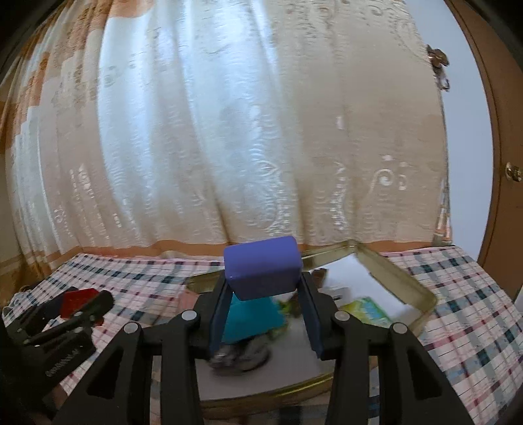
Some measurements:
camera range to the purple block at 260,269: 9.8 cm
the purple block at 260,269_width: 3.9 cm
